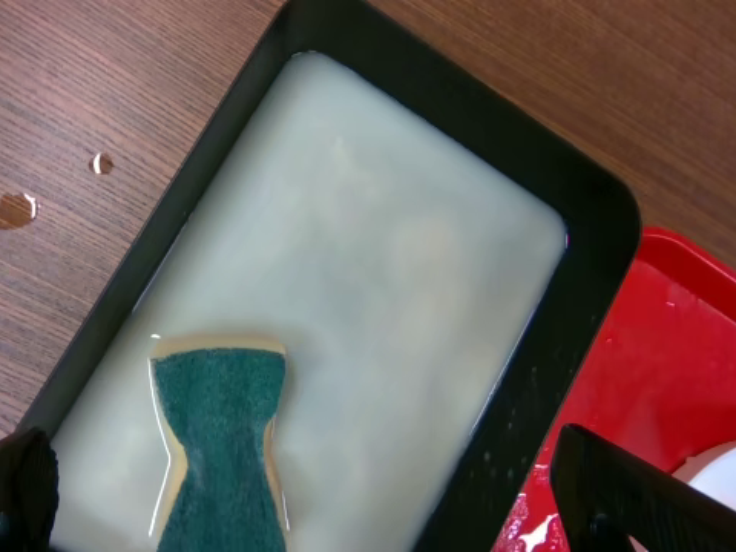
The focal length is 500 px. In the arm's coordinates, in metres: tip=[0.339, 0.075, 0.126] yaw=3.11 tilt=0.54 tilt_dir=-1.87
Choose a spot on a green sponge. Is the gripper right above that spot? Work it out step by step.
Green sponge: at (216, 376)
Where the gripper would land: (259, 378)
Error right in the image: about -0.017 m
Error up in the image: about 0.001 m
Image right, in the arm's axes = (cos(yaw), sin(yaw)) = (cos(3.11), sin(3.11)) = (-1.000, 0.032)
Image up, in the arm's axes = (-sin(yaw), cos(yaw)) = (-0.032, -1.000)
Move = error right * image right + error up * image up = -0.017 * (-1.000, 0.032) + 0.001 * (-0.032, -1.000) = (0.017, -0.002) m
Target = tip + move = (0.339, 0.075) + (0.017, -0.002) = (0.356, 0.073) m
Length of the move = sqrt(0.017^2 + (-0.002)^2) = 0.017 m
Lined up (within 0.02 m)? 0.017 < 0.02, so yes
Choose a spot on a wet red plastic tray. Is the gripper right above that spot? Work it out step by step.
Wet red plastic tray: at (683, 385)
Where the gripper would land: (259, 378)
Error right in the image: about 0.231 m
Error up in the image: about -0.010 m
Image right, in the arm's axes = (cos(yaw), sin(yaw)) = (cos(3.11), sin(3.11)) = (-1.000, 0.032)
Image up, in the arm's axes = (-sin(yaw), cos(yaw)) = (-0.032, -1.000)
Move = error right * image right + error up * image up = 0.231 * (-1.000, 0.032) + (-0.010) * (-0.032, -1.000) = (-0.231, 0.017) m
Target = tip + move = (0.339, 0.075) + (-0.231, 0.017) = (0.108, 0.092) m
Length of the move = sqrt((-0.231)^2 + 0.017^2) = 0.232 m
Lined up (within 0.02 m)? 0.232 >= 0.02, so no
